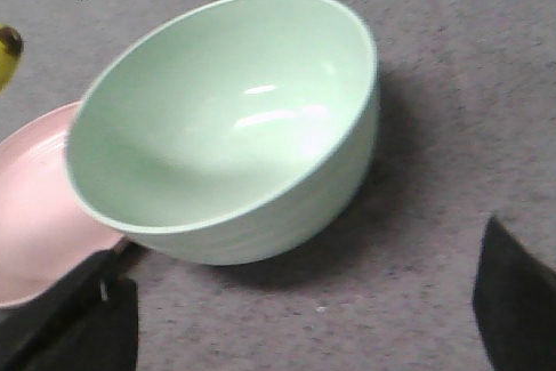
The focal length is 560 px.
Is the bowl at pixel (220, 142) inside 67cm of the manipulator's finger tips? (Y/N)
Y
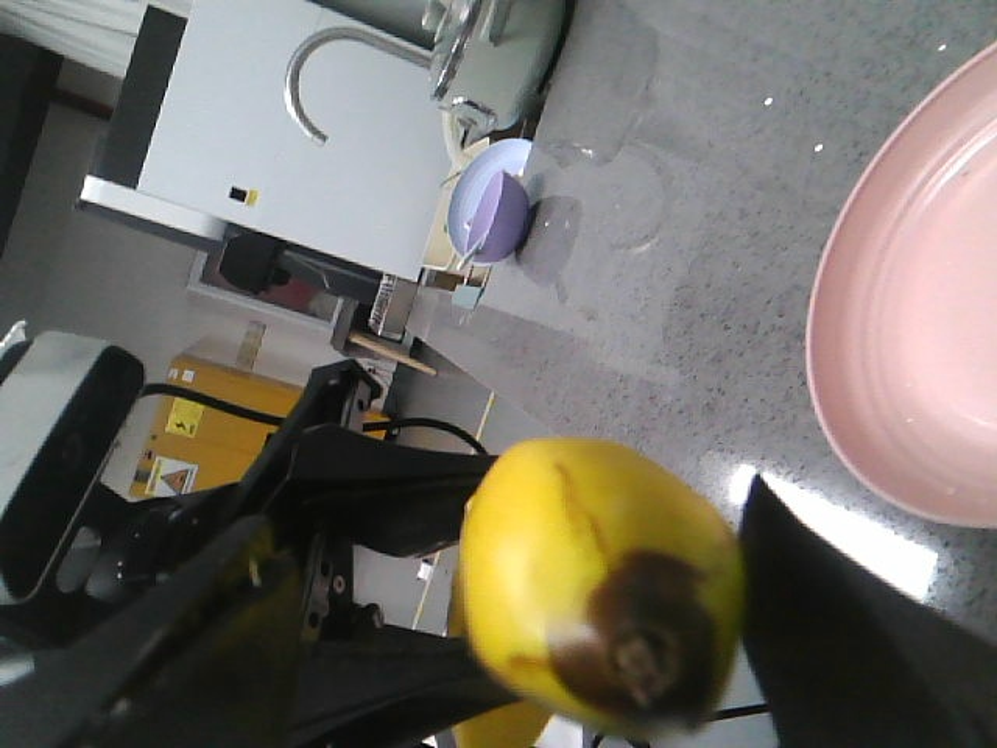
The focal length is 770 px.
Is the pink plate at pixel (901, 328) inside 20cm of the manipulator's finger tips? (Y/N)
N
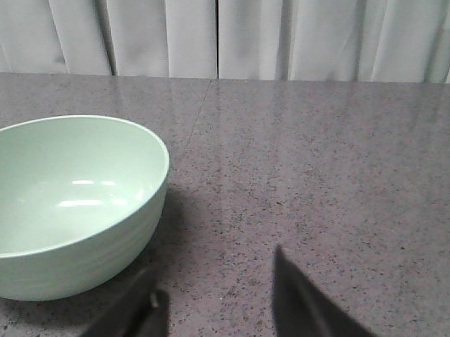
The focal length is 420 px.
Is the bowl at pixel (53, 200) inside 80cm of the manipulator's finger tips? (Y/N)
Y
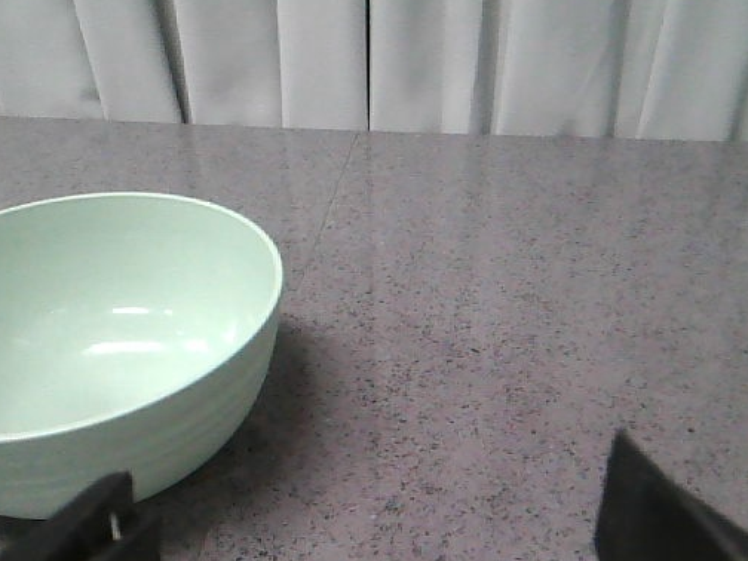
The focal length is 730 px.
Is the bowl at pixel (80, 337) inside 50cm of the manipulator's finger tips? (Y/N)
Y
